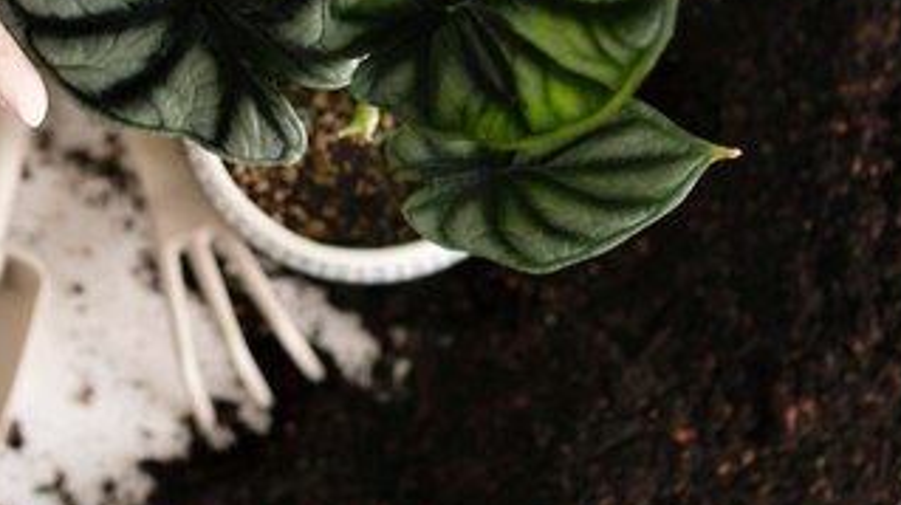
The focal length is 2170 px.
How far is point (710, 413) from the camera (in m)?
0.86
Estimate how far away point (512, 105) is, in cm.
59.5
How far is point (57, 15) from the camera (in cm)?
63.7
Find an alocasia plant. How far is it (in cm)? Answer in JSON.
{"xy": [371, 1], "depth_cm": 62.3}
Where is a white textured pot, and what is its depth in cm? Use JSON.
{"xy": [312, 249], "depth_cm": 79.6}
